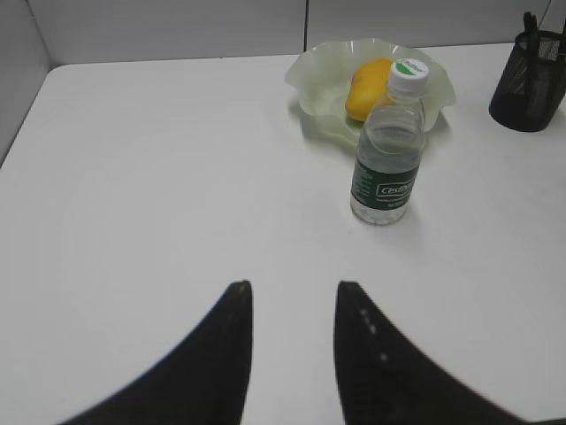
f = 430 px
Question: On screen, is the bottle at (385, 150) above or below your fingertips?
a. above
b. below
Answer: a

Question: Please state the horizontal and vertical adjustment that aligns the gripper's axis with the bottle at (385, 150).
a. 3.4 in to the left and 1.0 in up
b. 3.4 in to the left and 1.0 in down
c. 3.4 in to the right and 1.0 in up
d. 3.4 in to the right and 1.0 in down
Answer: d

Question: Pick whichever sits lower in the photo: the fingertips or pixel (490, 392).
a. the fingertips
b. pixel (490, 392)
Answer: b

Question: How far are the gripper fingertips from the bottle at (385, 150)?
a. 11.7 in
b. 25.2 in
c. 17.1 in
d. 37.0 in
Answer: a

